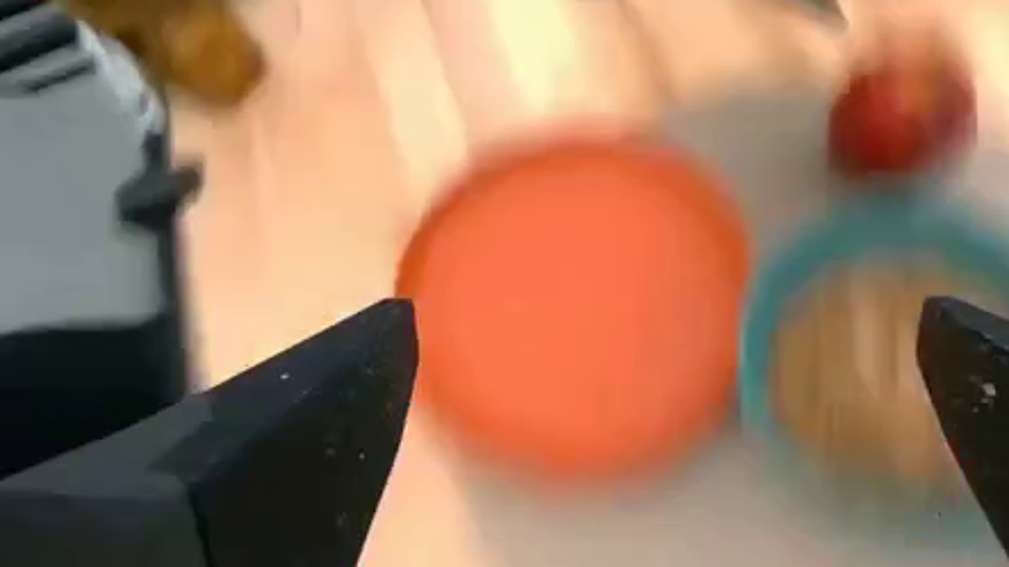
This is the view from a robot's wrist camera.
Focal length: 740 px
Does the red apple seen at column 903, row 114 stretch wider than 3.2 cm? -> yes
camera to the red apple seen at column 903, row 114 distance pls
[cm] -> 36.1 cm
